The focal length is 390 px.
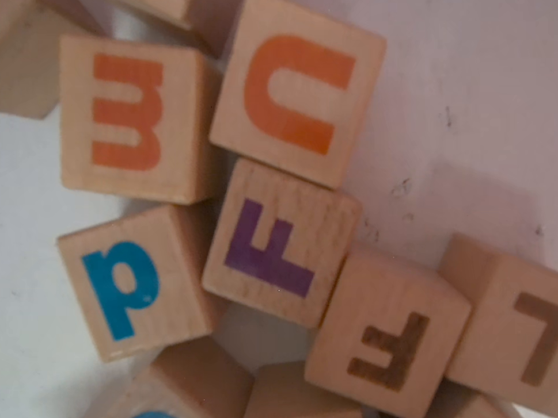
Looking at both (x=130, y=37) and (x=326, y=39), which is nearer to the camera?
(x=326, y=39)

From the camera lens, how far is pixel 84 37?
0.290ft

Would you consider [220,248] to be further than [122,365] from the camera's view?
No

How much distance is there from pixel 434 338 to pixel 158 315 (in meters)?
0.064

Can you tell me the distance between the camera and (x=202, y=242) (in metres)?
0.098

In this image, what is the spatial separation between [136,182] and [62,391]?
8.3cm

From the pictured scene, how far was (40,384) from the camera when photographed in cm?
13.0

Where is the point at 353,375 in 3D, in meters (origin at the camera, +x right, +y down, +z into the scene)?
(0.018, 0.036, 0.085)

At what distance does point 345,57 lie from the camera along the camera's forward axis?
8.2 centimetres

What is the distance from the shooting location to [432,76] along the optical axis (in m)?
0.107

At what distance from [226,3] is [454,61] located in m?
0.061

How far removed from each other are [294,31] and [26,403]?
13.6 centimetres

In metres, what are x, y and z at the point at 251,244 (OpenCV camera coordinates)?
(-0.006, 0.008, 0.088)

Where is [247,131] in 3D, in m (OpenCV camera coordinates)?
(-0.006, -0.015, 0.086)

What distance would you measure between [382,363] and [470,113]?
6.9cm

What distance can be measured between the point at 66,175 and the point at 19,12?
32mm

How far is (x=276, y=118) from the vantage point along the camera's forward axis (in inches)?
3.33

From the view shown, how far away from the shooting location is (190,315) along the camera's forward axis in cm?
9.1

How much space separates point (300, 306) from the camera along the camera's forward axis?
88 millimetres

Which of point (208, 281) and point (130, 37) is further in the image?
point (130, 37)

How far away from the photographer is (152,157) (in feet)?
0.290
